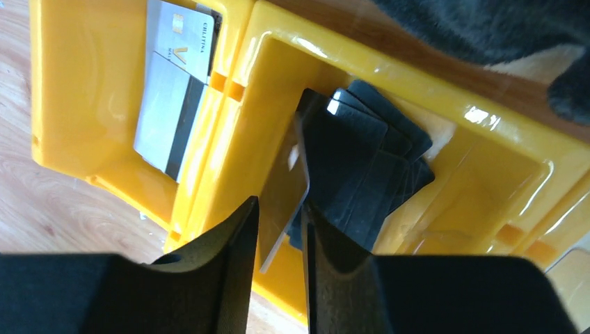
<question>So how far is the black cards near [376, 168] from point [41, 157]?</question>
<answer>Roughly 209 mm.</answer>
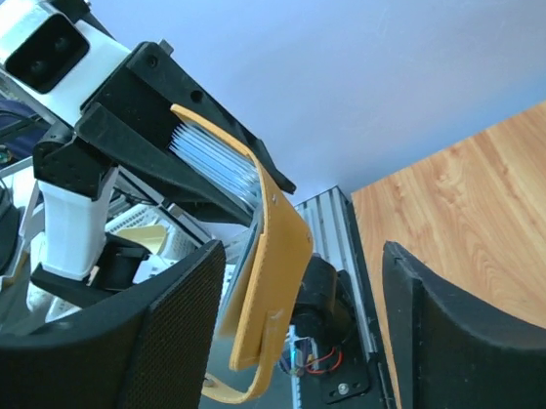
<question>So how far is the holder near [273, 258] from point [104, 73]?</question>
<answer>Roughly 158 mm.</answer>
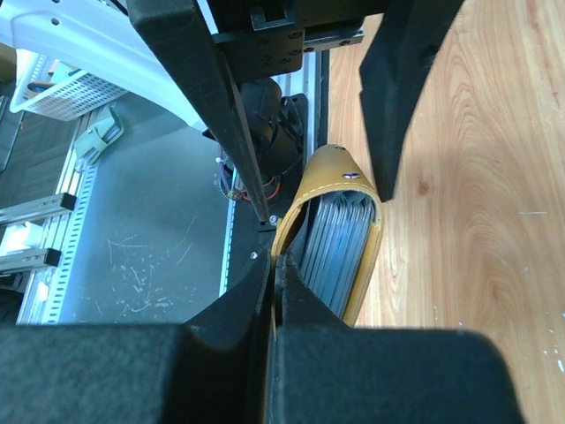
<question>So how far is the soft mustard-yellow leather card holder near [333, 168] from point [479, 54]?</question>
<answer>Roughly 385 mm.</answer>
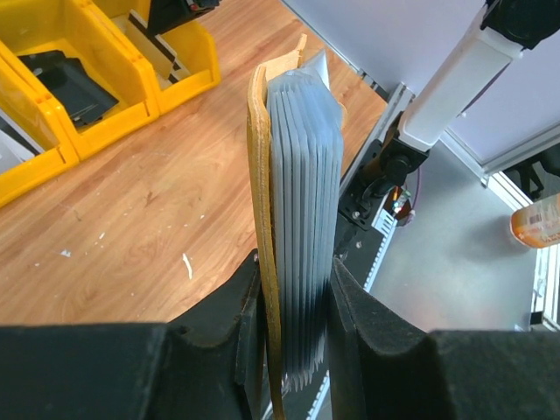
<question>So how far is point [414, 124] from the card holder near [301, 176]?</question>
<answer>Roughly 482 mm.</answer>
